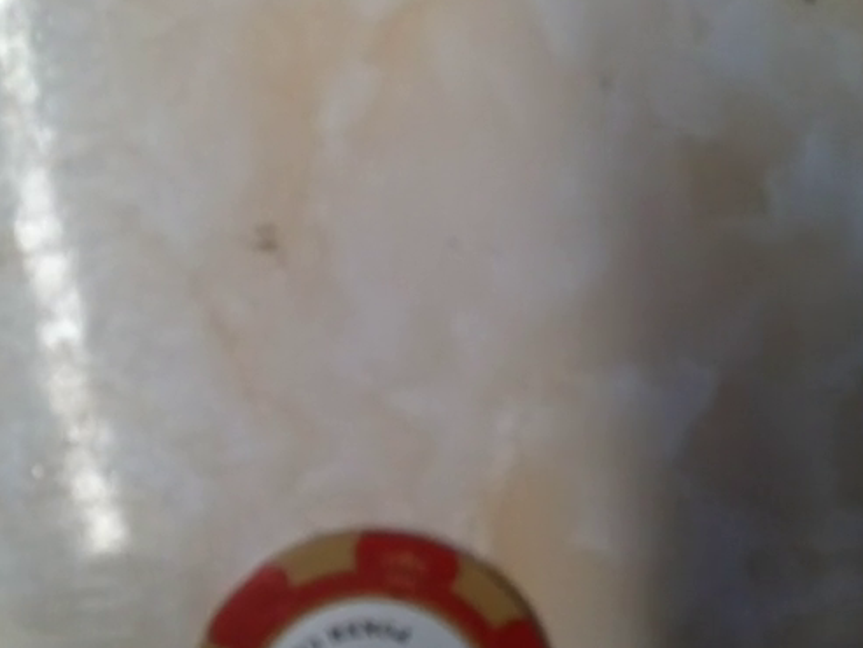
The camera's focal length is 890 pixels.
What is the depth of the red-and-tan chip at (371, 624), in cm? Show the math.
Physical size ≈ 3.6 cm
Edges: (210, 624), (540, 624)
Size in pixels = 540 - 210 = 330 px
Depth = focal length * physical size / size in pixels = 890 * 3.6 / 330 = 9.7 cm
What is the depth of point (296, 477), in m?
0.095
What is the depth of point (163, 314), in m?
0.095
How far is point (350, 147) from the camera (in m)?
0.095
